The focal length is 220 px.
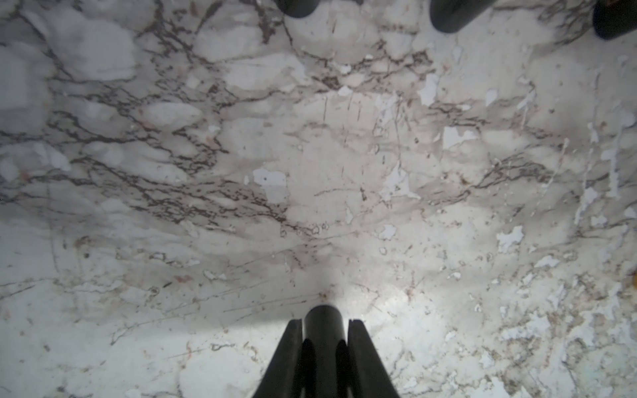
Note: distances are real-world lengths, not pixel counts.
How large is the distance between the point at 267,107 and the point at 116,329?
119 millimetres

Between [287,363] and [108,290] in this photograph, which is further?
[108,290]

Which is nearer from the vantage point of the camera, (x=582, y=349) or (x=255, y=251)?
(x=255, y=251)

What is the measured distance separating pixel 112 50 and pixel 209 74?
0.121 ft

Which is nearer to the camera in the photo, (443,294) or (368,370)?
(368,370)

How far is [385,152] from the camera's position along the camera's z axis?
0.104m

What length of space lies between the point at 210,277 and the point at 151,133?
64 mm

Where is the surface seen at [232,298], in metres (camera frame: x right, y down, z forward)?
(-0.043, 0.043, 0.108)

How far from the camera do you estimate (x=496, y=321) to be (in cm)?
12.4

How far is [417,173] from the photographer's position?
4.22 inches

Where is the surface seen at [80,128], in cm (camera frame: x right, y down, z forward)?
(-9.8, -2.9, 9.1)

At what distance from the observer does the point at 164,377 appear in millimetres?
110

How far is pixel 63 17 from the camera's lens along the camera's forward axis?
0.085 metres

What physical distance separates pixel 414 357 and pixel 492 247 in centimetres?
6.9

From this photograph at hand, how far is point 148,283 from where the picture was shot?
103 millimetres

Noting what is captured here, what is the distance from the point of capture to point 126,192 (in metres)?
0.096

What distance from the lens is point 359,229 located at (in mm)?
108
